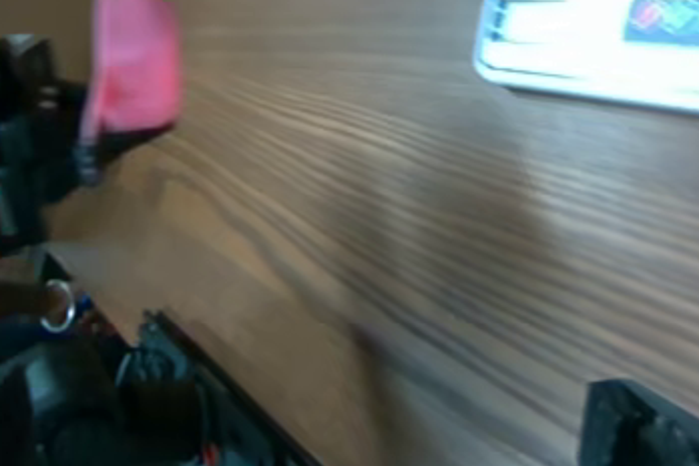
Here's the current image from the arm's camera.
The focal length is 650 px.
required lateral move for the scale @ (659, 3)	right
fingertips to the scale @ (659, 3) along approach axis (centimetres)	21.3
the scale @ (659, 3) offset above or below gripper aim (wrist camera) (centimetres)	up 2.1
